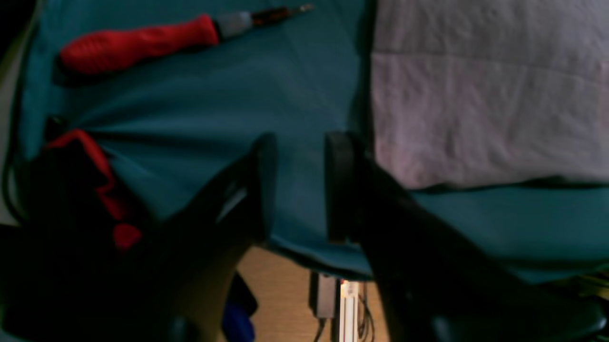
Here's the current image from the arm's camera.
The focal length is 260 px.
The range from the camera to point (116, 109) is 14.1 cm.
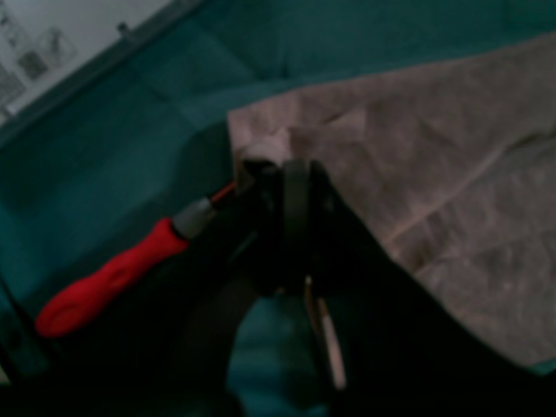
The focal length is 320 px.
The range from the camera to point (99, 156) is 14.2 cm.
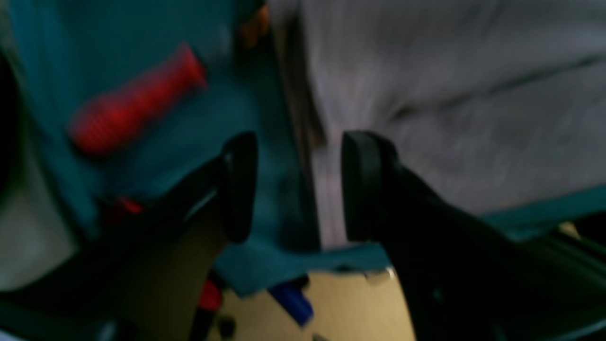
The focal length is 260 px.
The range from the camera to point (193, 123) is 15.4 cm.
